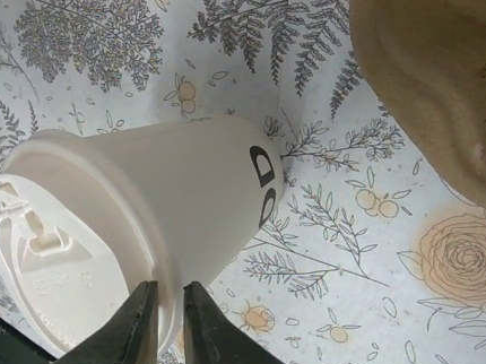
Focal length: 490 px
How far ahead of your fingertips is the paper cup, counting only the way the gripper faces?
To be level with the paper cup, the gripper must still advance 0.017 metres.

